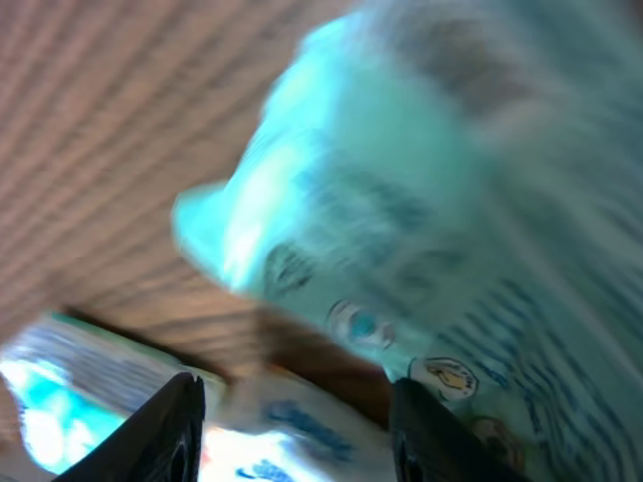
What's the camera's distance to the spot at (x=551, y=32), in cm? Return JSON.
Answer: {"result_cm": 7.1}
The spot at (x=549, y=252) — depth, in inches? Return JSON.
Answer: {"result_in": 3.2}
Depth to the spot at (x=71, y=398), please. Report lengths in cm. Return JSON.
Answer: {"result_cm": 12.3}
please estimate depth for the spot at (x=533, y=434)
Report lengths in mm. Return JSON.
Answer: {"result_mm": 94}
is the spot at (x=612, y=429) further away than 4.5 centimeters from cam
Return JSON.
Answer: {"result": true}
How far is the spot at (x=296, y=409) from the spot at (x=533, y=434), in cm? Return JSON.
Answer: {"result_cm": 5.5}
